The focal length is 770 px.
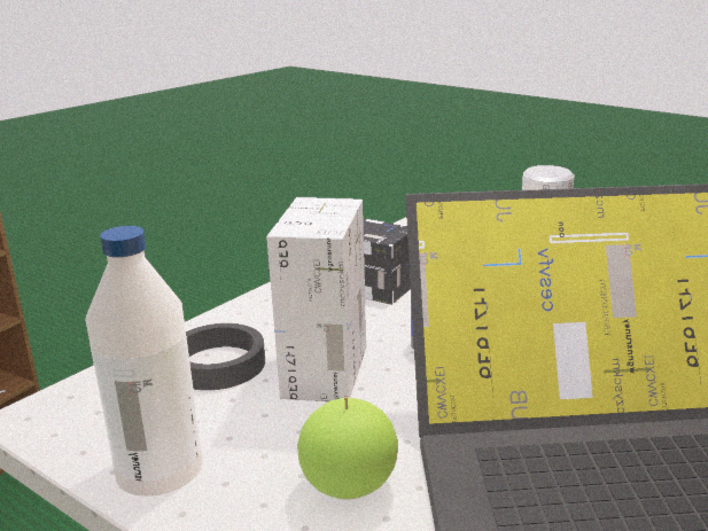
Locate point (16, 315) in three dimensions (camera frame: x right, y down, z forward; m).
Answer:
(-0.723, 0.108, 1.712)

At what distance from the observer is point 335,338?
709 mm

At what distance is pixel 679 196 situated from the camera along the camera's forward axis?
702mm

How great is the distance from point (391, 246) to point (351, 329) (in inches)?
7.34

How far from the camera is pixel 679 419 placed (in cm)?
66.7

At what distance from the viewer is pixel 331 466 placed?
57.5 cm

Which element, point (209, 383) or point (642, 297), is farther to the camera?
point (209, 383)

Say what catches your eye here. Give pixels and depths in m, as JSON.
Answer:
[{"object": "laptop", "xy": [623, 377], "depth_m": 0.673}, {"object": "box", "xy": [318, 297], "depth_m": 0.695}, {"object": "bottle", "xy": [142, 371], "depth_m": 0.582}]

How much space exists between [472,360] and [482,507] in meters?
0.138

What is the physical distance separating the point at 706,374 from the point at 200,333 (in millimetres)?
504

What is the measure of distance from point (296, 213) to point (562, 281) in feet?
0.834

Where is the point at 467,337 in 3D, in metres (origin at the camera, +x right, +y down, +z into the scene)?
(0.100, 0.064, 0.677)

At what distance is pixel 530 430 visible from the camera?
66.3 cm

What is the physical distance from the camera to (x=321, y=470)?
579 mm

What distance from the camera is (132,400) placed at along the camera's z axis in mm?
591

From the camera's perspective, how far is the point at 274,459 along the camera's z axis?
0.662 m

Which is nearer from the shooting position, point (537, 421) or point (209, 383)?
point (537, 421)
